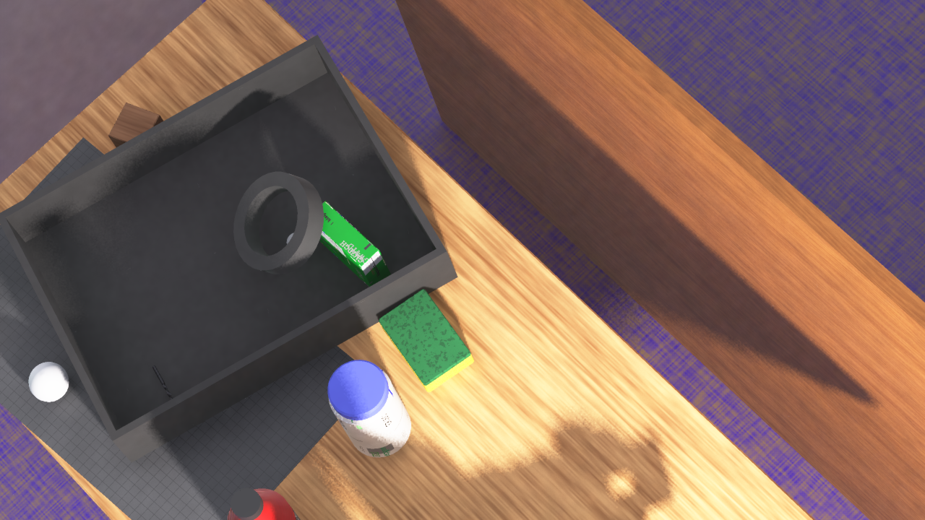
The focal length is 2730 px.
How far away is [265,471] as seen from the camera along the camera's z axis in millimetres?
2875

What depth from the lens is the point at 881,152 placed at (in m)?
3.664

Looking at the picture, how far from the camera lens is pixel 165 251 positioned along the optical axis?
2.984m

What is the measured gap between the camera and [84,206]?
118.70 inches

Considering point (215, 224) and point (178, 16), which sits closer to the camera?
point (215, 224)

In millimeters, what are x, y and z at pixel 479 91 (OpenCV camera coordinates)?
(21, -213, 3446)

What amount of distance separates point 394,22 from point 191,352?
1.032 meters

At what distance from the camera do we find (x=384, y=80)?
3.819m

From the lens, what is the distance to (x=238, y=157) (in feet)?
9.885

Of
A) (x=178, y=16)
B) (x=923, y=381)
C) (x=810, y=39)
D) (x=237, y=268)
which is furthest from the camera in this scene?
(x=810, y=39)

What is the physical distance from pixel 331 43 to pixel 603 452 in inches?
46.91

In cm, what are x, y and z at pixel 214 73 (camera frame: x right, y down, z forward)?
(-27.8, -21.0, 306.0)

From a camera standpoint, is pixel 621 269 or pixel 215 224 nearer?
pixel 215 224

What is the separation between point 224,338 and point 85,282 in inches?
6.87

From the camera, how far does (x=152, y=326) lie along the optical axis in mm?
2954

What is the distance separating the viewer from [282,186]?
9.502 ft

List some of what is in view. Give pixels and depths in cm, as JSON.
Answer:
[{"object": "ball", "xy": [48, 381], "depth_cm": 290.7}, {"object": "jar", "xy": [368, 408], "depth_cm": 274.0}]

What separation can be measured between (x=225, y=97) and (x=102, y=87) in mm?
569
